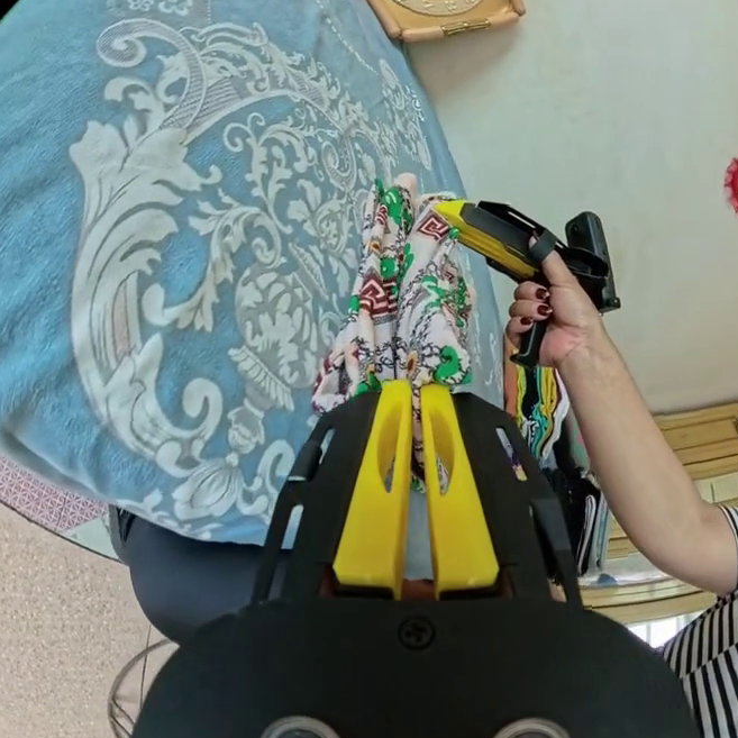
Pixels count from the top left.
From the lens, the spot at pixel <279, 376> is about 19.8 centimetres away.
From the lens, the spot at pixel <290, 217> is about 23.8 centimetres away.
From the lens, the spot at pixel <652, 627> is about 103.0 centimetres away.
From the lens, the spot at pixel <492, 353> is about 108.9 centimetres away.
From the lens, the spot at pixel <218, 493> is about 15.5 centimetres away.
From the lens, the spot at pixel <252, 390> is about 17.5 centimetres away.
